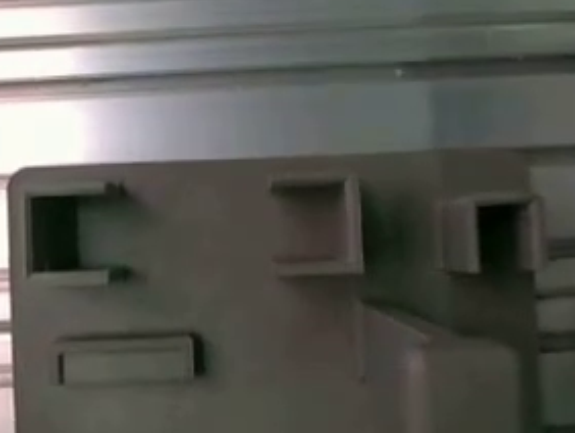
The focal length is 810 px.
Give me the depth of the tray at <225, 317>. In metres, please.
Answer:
0.332 metres
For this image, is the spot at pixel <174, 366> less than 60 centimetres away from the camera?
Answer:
yes
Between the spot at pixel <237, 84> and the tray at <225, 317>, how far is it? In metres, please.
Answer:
0.097 metres
